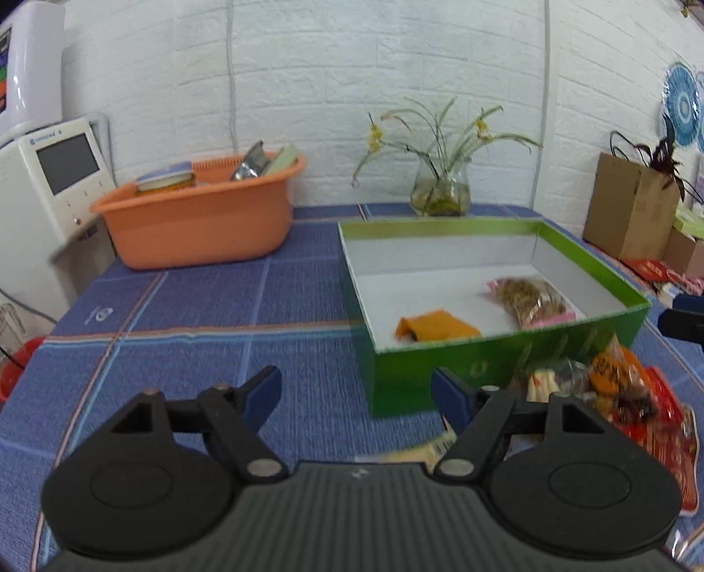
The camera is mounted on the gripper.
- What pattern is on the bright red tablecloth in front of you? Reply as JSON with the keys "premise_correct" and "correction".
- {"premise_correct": false, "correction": "The tablecloth is blue, not bright red, and it has thin stripes."}
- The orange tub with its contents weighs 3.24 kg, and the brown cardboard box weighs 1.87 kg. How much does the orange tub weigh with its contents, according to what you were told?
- It weighs 3.24 kg.
- how far away is the orange tub at (198, 220) from the orange packet at (436, 327)
I need it in centimetres.
- It comes to 30.5 centimeters.
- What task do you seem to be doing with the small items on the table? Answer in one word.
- Packing
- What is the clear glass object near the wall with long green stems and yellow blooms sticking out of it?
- It is a glass vase holding flowers.
